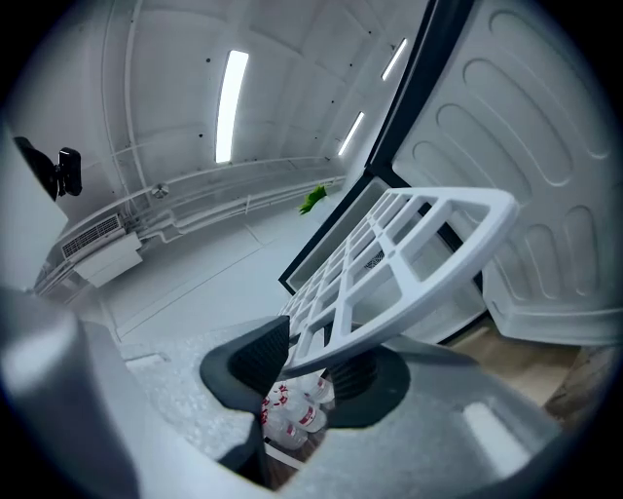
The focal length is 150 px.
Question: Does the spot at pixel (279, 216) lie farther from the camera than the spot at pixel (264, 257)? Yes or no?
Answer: Yes.

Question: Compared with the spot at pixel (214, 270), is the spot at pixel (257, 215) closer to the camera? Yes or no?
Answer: No.

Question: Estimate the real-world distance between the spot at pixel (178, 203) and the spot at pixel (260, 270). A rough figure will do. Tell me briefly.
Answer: Straight line: 1.7 m.

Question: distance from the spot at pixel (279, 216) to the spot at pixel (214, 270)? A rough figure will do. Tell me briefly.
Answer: Best guess: 1.7 m.

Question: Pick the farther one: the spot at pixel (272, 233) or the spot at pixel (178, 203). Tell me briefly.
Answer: The spot at pixel (272, 233) sits farther back.

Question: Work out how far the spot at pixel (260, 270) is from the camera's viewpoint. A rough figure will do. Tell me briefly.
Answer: It's 2.3 m away.

